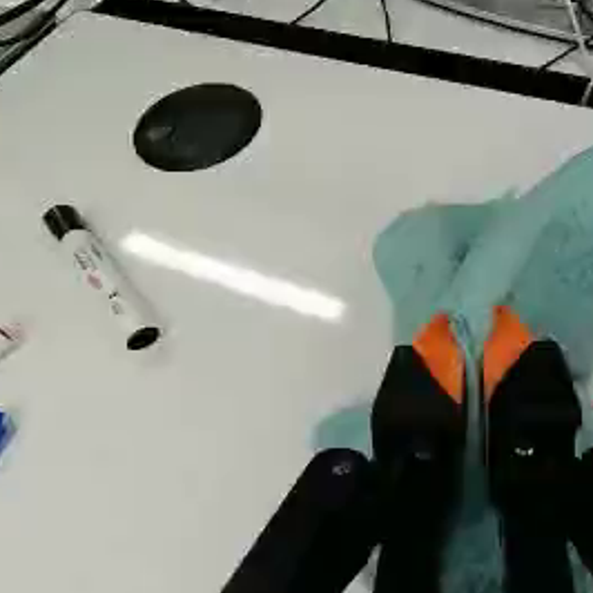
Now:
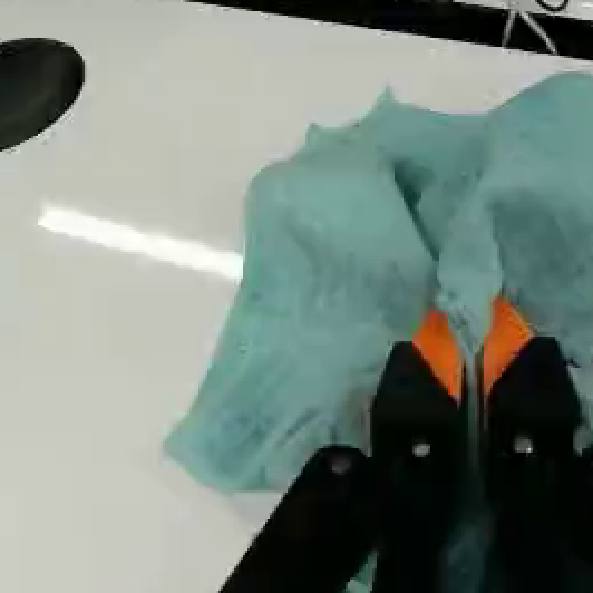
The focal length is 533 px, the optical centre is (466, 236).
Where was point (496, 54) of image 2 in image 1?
[585, 113]
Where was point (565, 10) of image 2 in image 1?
out of view
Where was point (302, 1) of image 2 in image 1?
[423, 63]
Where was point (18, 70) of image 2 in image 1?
[212, 107]
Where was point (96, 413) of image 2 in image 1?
[300, 359]
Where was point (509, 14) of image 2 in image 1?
[589, 81]
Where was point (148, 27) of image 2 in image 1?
[307, 79]
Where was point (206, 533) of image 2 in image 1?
hidden
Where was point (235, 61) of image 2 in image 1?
[377, 108]
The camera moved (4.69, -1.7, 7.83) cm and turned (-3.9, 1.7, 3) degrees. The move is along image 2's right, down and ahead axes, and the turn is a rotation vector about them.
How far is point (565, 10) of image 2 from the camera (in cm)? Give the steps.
Same point in image 1: out of view, so can't triangulate
Estimated depth ~ 30.3 cm
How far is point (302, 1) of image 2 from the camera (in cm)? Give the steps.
Same point in image 1: (423, 63)
Lens distortion: small
Without the rotation = (423, 63) rotated by (3.9, -1.7, -3) degrees = (396, 24)
Disparity in x = 396 - 302 = 94 px
Pixels from centre = 396 - 466 = -70 px
Depth = (focal length * move right - pixels from centre * move ahead) / disparity = (533 * 4.69 - (-70) * 7.83) / 94 = (2499.77 - (-548.1)) / 94 = 3047.87 / 94 = 32.4 cm
